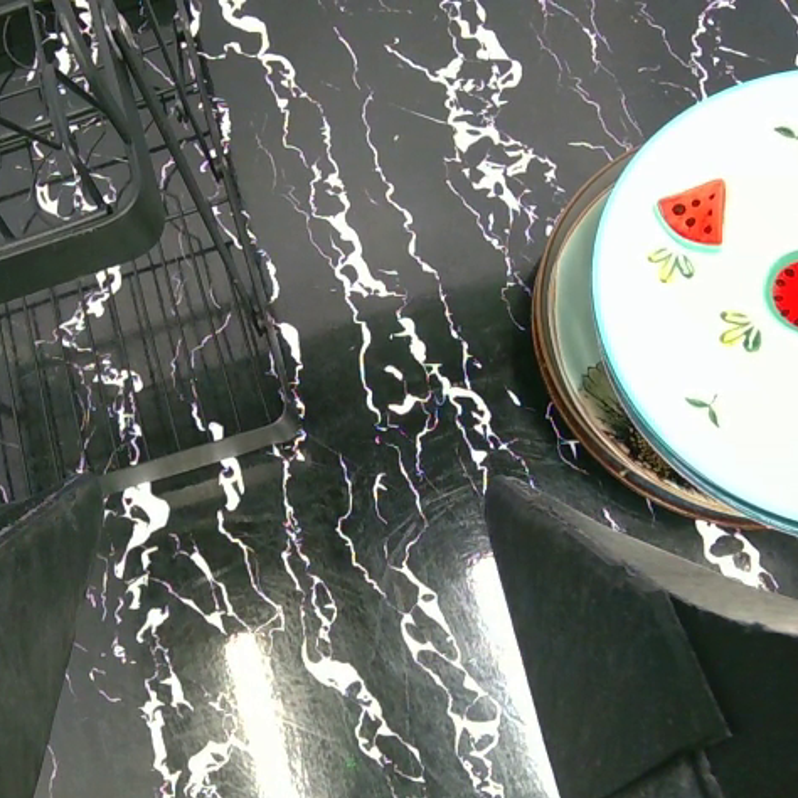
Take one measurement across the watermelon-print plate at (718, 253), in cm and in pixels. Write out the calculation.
Real size: about 18.2 cm
Edge pixels: (717, 96), (717, 495)
Apparent size = 495 - 96 = 399 px
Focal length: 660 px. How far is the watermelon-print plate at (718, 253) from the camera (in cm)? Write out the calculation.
Depth = focal length * real size / apparent size = 660 * 18.2 / 399 = 30.1 cm
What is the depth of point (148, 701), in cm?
35.4
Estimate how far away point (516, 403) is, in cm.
37.2
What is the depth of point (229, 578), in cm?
36.5
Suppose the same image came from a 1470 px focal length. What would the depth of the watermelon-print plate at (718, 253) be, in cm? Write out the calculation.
Depth = focal length * real size / apparent size = 1470 * 18.2 / 399 = 67.1 cm
